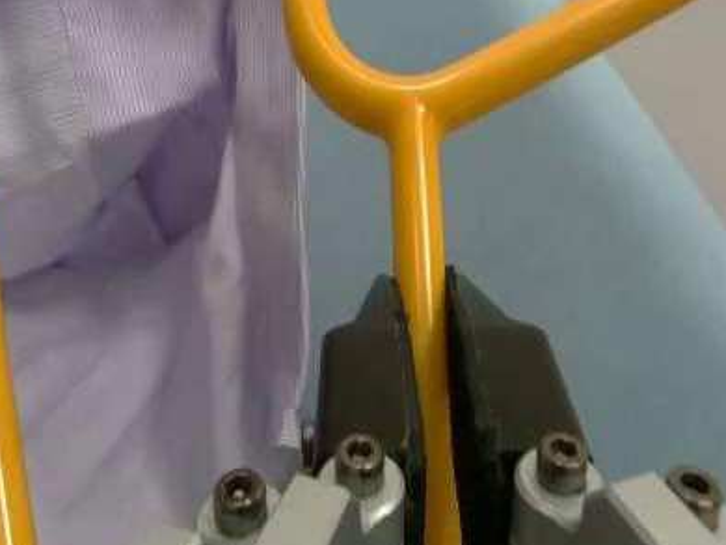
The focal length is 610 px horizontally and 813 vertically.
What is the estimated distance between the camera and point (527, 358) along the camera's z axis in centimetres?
10.9

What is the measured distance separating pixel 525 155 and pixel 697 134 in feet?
0.649

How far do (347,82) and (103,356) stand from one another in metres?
0.237

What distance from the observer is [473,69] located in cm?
13.3

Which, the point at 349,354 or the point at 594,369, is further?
the point at 594,369

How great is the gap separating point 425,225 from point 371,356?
29 mm

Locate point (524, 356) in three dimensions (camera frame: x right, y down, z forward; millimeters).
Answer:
(30, 12, 110)

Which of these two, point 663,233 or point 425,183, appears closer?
point 425,183

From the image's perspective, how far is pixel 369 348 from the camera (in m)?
0.111

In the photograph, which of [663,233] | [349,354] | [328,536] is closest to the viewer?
[328,536]

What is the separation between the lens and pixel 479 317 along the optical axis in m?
0.118

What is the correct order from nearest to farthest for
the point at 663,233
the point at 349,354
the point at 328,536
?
the point at 328,536, the point at 349,354, the point at 663,233

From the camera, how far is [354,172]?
0.541 meters

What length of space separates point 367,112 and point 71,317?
24.2cm

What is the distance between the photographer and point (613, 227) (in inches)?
18.60

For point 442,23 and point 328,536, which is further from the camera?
point 442,23

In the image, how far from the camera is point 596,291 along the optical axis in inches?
18.88

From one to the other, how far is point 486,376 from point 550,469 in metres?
0.021

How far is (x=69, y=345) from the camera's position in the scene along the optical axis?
1.024ft

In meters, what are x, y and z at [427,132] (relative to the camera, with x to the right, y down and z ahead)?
(0.014, -0.023, 0.132)

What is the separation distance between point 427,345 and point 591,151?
1.304ft

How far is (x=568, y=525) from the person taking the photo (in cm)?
8.3

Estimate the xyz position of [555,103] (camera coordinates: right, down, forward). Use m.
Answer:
(0.152, -0.099, 0.480)
